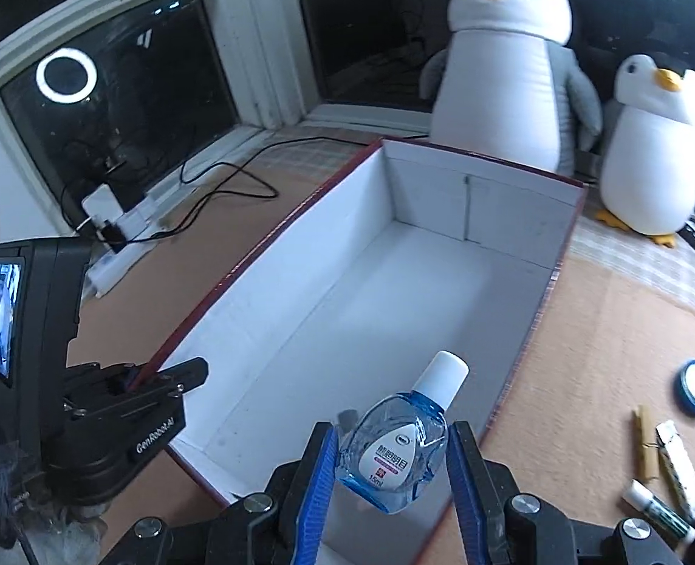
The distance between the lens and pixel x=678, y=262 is 29.7 centimeters.
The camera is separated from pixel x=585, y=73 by 32.1 centimeters.
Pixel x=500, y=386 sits 25.3 centimeters from the camera.
